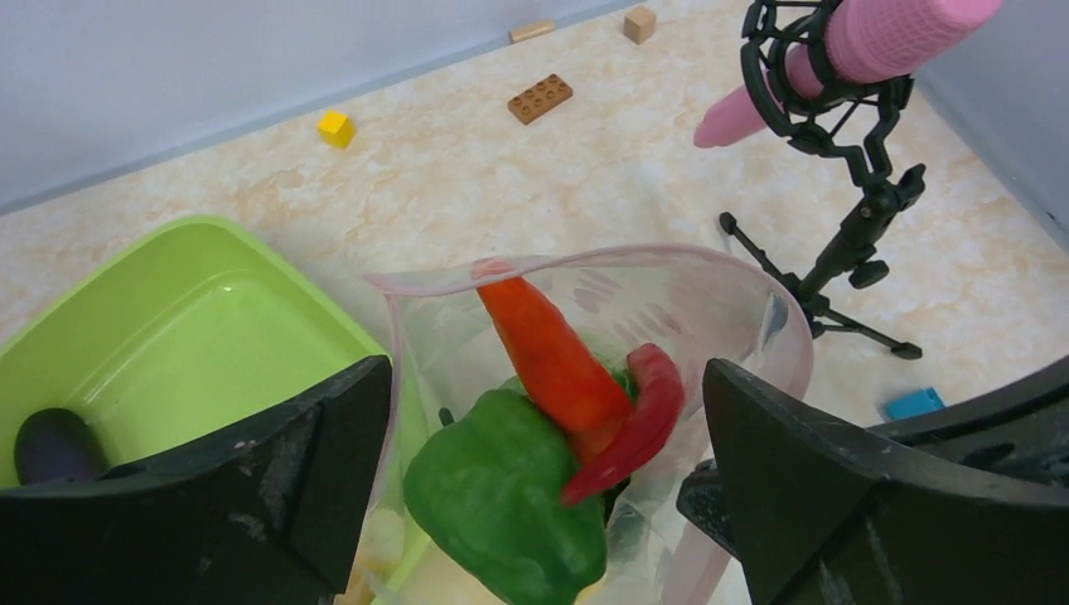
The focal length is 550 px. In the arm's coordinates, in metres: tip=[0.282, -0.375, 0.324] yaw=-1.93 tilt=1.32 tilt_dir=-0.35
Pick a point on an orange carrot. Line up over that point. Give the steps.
Orange carrot: pixel (555, 391)
Where the gripper would land: (549, 418)
Gap right in the image: about 0.002 m
Gap up in the image: about 0.006 m
Image right, in the arm's axes = (cos(yaw), sin(yaw)) = (cos(-1.93), sin(-1.93)) = (-0.352, -0.936)
Image up, in the arm's axes = (-sin(yaw), cos(yaw)) = (0.936, -0.352)
Move = gap right * image right + gap up * image up = 0.002 * (-0.352, -0.936) + 0.006 * (0.936, -0.352) = (0.005, -0.004) m
Target = tip + move = (0.282, -0.375) + (0.005, -0.004) = (0.287, -0.379) m
Distance to move = sqrt(0.005^2 + (-0.004)^2) = 0.006 m
Lined up to begin with (within 0.02 m)? 0.006 < 0.02, so yes
